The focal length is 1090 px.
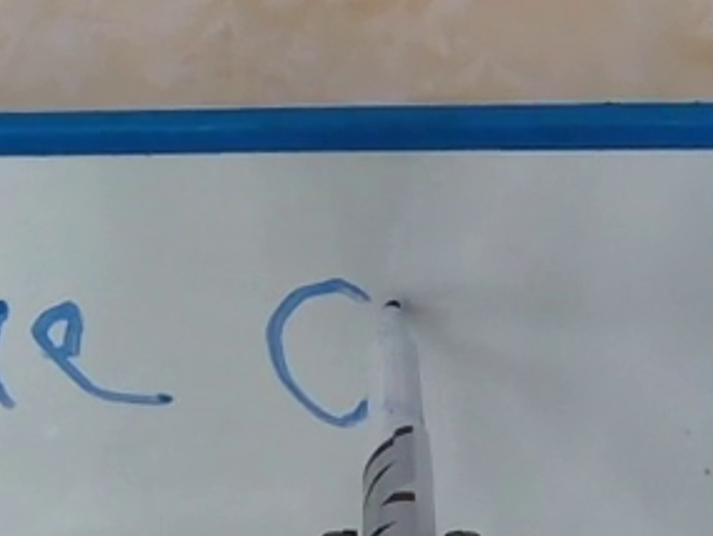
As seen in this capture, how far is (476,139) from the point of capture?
163 mm

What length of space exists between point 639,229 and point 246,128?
0.062m

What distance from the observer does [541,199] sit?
6.59 inches

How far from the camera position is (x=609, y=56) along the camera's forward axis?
0.349 metres

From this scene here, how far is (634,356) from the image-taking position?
182mm

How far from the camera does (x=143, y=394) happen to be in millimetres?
205

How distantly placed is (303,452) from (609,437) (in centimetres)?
5.9

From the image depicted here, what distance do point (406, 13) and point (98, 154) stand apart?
20.7cm

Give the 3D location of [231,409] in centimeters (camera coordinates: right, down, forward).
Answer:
(-2.3, 2.7, 20.5)

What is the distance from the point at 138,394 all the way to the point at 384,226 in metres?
0.062

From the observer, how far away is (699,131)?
0.516 feet

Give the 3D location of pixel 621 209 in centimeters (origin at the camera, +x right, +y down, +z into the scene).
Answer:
(4.1, -0.9, 16.6)

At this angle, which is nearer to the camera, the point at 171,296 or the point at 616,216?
the point at 616,216

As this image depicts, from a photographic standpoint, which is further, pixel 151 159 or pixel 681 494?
pixel 681 494

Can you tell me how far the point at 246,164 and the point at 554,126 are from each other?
0.047m

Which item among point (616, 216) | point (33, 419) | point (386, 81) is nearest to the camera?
point (616, 216)

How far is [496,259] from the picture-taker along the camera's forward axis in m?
0.175

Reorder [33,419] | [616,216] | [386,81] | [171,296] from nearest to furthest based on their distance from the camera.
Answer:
1. [616,216]
2. [171,296]
3. [33,419]
4. [386,81]

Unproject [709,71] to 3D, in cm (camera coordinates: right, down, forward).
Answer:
(11.2, -6.1, 34.3)

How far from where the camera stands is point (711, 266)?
16.9 cm

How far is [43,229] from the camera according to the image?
0.601 ft

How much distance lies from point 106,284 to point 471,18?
20.5cm

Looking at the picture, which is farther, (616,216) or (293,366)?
(293,366)
